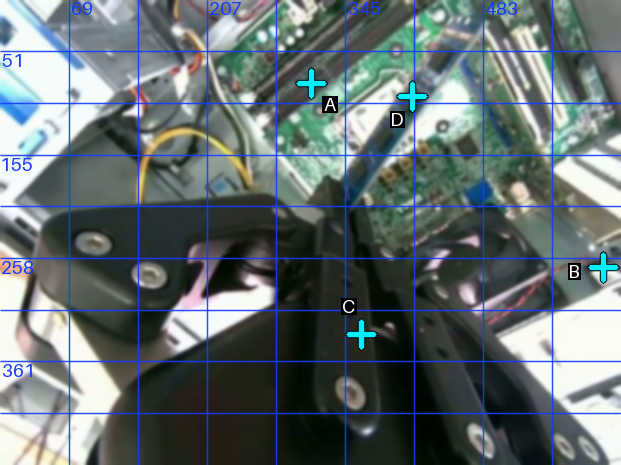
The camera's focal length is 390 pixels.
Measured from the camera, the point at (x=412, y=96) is 15.6 cm away.
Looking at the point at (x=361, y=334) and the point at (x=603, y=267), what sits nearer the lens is the point at (x=361, y=334).
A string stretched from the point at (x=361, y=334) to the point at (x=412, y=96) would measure 11.2 cm.
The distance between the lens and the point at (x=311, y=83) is 30.9 cm.
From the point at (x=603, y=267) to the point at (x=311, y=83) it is 23.8 cm.
